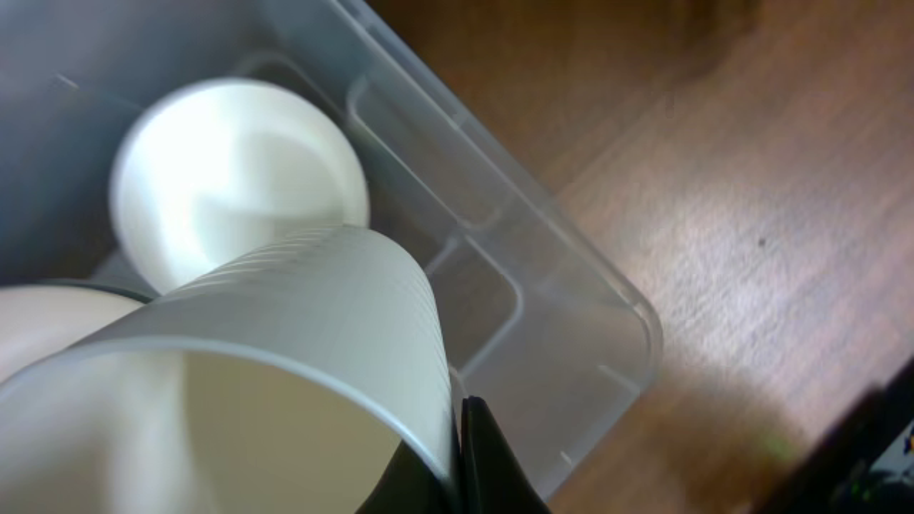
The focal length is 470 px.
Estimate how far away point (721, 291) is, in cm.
36.3
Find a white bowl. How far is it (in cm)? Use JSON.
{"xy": [239, 170], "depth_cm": 25.1}
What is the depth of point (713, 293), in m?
0.362
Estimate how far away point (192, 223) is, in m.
0.248
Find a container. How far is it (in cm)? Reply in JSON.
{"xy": [550, 326], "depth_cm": 33.8}
